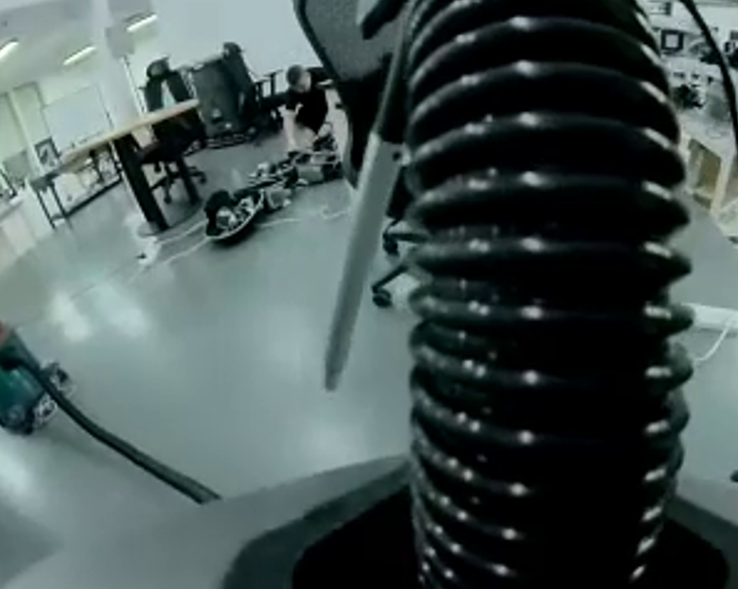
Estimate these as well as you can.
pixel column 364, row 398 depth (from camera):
1.18 m
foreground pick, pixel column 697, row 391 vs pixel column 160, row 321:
Pixel column 697, row 391
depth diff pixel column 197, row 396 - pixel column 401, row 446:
0.37 m
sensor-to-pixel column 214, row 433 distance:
1.24 m
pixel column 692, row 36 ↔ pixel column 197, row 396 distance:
3.06 m
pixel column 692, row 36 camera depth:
1.35 m
